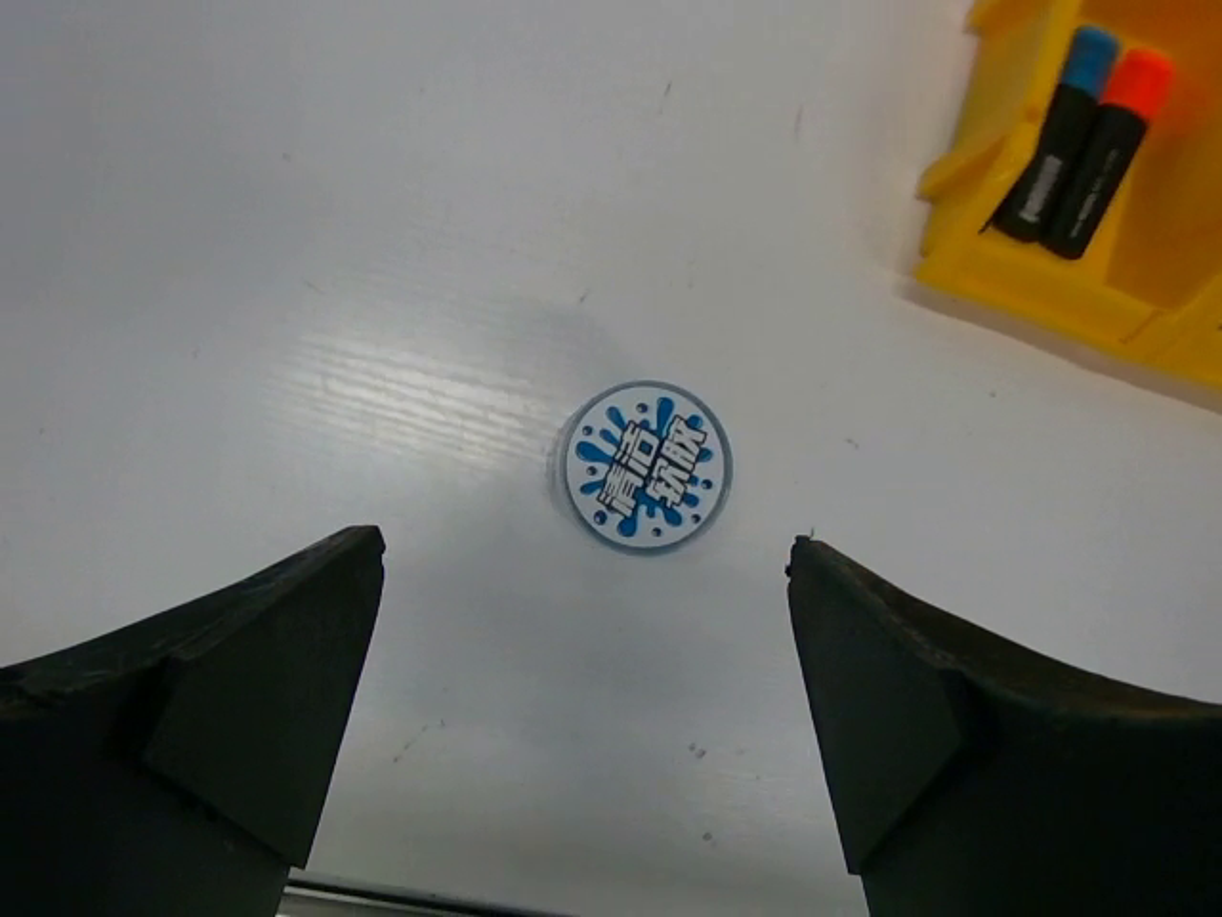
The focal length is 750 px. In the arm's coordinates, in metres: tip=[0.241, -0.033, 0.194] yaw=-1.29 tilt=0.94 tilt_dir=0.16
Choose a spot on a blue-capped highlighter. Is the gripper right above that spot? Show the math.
Blue-capped highlighter: at (1028, 205)
Spot straight below the gripper: (530, 521)
Offset right in the image ≈ 0.231 m
Offset up in the image ≈ 0.150 m
Image right, in the arm's axes = (cos(yaw), sin(yaw)) = (cos(-1.29), sin(-1.29)) = (0.277, -0.961)
Image up, in the arm's axes = (-sin(yaw), cos(yaw)) = (0.961, 0.277)
Move = offset right × image right + offset up × image up = 0.231 × (0.277, -0.961) + 0.150 × (0.961, 0.277) = (0.208, -0.180) m
New position = tip + move = (0.241, -0.033) + (0.208, -0.180) = (0.449, -0.213) m
Distance to move = √(0.208² + (-0.180)²) = 0.275 m
Lined up (within 0.02 m)? 0.275 ≥ 0.02, so no
